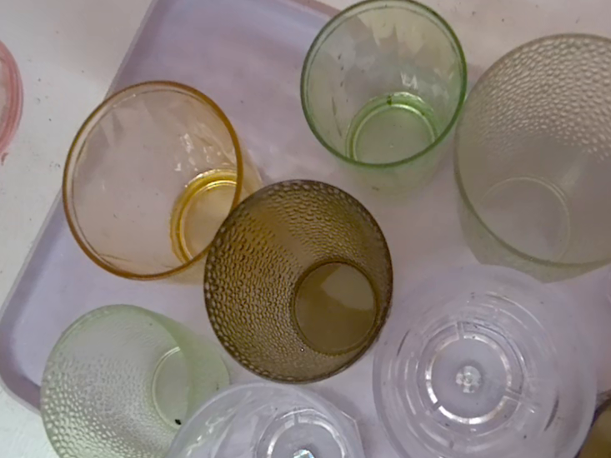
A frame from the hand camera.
Question: Work out how much farther the point at (297, 254) lies from the camera than the point at (568, 222) does. Use mm. Tell me briefly.
Answer: Approximately 103 mm.

Question: How far from the point at (75, 396) is the point at (297, 254)? Use mm. Tell me briefly.
Answer: 124 mm or so.

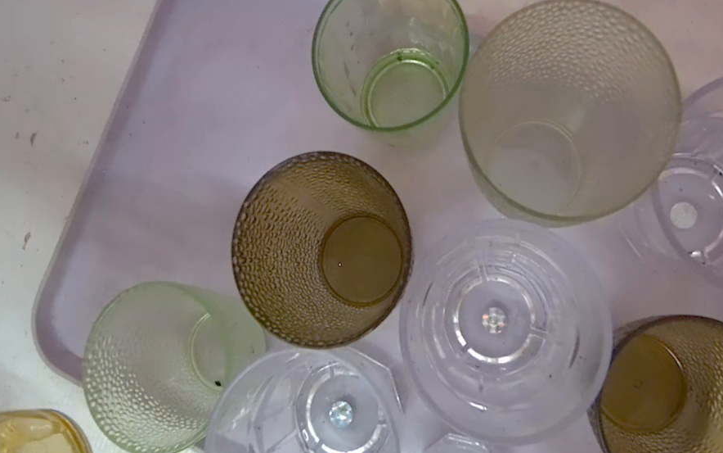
Question: How far from the point at (200, 169) is the point at (651, 106)? Use mm. Tell me briefly.
Answer: 261 mm or so.

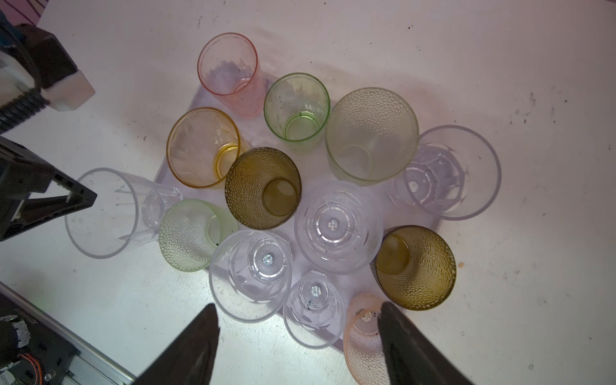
Question: How far from the point at (77, 42) is the point at (196, 338)? Use mm. Tell me briefly.
Answer: 561 mm or so.

